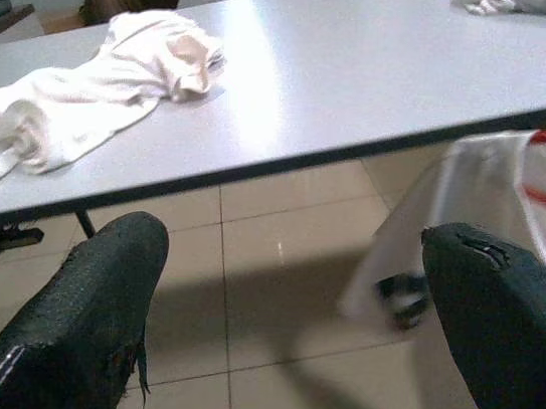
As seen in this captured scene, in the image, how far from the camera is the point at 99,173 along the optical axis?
0.343 meters

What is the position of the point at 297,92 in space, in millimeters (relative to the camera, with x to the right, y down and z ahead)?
(24, -110, 408)

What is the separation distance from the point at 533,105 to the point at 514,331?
32.7cm

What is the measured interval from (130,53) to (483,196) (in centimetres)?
37.1

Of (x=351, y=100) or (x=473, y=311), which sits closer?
(x=473, y=311)

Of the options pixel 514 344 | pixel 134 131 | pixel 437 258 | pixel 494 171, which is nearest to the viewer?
pixel 514 344

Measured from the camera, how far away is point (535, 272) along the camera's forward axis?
2.75 inches

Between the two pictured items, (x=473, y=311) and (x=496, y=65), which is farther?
(x=496, y=65)

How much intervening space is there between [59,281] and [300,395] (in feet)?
2.913

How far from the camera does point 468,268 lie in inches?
3.12

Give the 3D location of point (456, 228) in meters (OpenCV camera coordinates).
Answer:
(0.041, 0.005, 0.093)

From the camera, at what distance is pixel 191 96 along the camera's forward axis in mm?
433

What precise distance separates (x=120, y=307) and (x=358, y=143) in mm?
275

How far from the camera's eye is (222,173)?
323 mm

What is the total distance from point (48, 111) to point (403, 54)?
370 mm

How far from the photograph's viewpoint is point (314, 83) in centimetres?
41.7

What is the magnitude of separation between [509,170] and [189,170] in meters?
0.233

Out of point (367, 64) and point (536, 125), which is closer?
point (536, 125)

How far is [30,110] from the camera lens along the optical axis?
0.370 metres

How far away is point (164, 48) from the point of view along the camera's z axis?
0.446 metres

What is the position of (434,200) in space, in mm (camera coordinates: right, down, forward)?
(129, -3, 328)

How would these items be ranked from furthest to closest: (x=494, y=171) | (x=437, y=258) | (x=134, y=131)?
(x=134, y=131), (x=494, y=171), (x=437, y=258)

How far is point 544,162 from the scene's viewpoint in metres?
0.277
